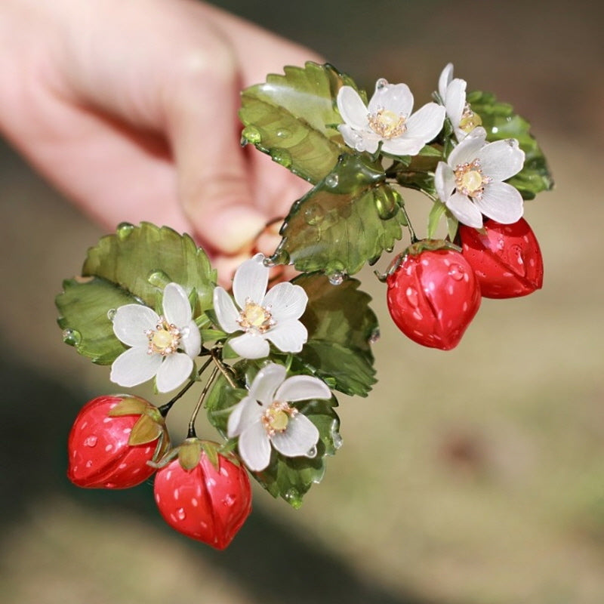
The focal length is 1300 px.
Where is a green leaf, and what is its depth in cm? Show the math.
Position in the image: (281, 466)
Endpoints: (214, 380), (322, 476)
Size in the image = √((322 - 214)² + (476 - 380)²) = 144 px
Physical size ≈ 2.9 cm
Distance from the camera = focal length · physical size / size in the image = 1300 · 2.9 / 144 = 26.2 cm
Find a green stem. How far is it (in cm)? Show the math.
Position in the image: (200, 403)
Endpoints: (187, 437), (214, 367)
Size in the image = √((214 - 187)² + (437 - 367)²) = 75 px
Physical size ≈ 1.5 cm
Distance from the camera = focal length · physical size / size in the image = 1300 · 1.5 / 75 = 26.0 cm
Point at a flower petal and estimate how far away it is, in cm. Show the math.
Position in the image: (251, 281)
Endpoints: (241, 307), (260, 254)
Size in the image = √((260 - 241)² + (307 - 254)²) = 56 px
Physical size ≈ 1.1 cm
Distance from the camera = focal length · physical size / size in the image = 1300 · 1.1 / 56 = 25.5 cm
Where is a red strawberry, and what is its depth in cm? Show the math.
Position in the image: (204, 494)
Endpoints: (180, 447), (229, 542)
Size in the image = √((229 - 180)² + (542 - 447)²) = 107 px
Physical size ≈ 2.1 cm
Distance from the camera = focal length · physical size / size in the image = 1300 · 2.1 / 107 = 25.5 cm
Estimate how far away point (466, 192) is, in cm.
25.9
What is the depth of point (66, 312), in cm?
28.0
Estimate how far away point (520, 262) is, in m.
0.264
